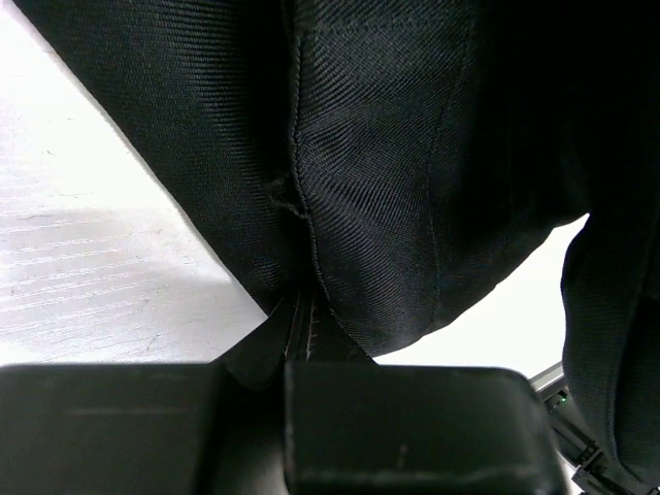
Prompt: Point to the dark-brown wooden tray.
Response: No dark-brown wooden tray visible

Prompt: How far apart, point to point, are point (282, 18) and the table near (94, 279), in cm? Just the number.
Response: 7.7

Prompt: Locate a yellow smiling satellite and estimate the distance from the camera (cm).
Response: Not visible

